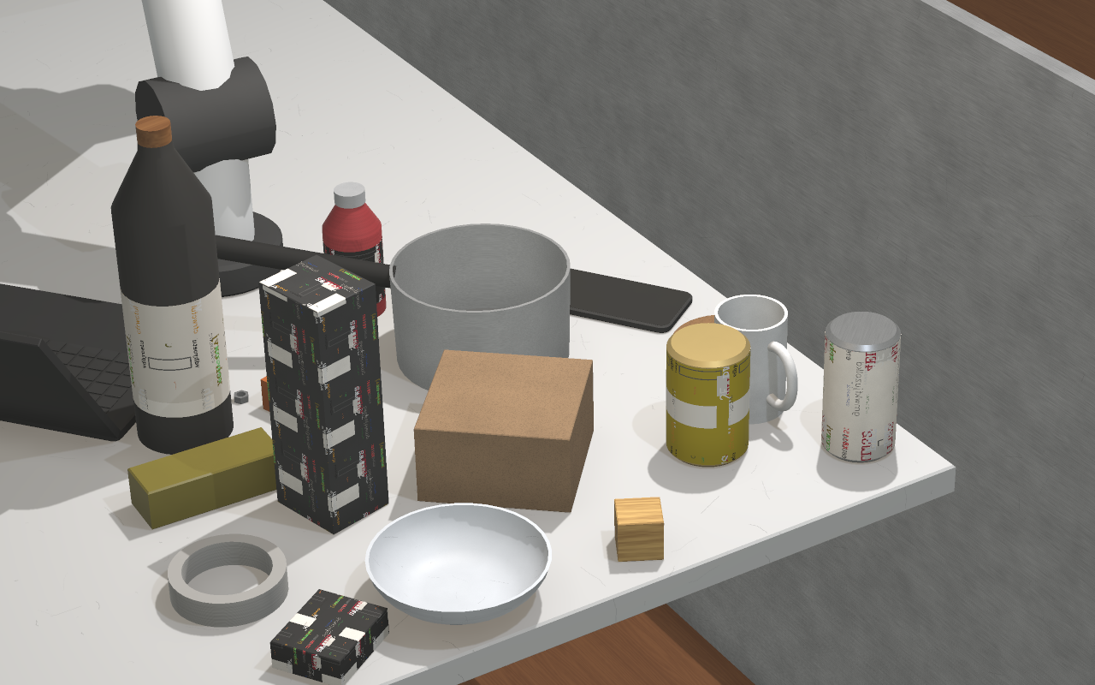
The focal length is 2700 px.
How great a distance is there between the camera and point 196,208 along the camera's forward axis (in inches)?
91.72

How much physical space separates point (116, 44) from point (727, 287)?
794mm

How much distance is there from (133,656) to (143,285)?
1.137ft

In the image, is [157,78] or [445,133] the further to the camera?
[445,133]

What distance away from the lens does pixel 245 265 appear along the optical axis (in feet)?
8.749

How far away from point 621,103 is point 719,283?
0.810 feet

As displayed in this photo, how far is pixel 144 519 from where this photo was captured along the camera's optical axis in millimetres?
2345

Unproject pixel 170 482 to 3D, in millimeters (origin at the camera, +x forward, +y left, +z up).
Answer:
(2327, 325, -121)

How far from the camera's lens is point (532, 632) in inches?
86.81

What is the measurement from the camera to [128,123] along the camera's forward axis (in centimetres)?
301.7

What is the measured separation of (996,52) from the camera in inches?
97.17

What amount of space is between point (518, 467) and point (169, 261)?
0.351 metres

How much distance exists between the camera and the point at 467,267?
103.04 inches

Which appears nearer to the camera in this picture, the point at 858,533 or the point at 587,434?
the point at 587,434

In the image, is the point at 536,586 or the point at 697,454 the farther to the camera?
the point at 697,454

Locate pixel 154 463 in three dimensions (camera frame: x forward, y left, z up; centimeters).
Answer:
(235.2, 34.3, -10.6)

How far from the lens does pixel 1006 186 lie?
2.512 meters
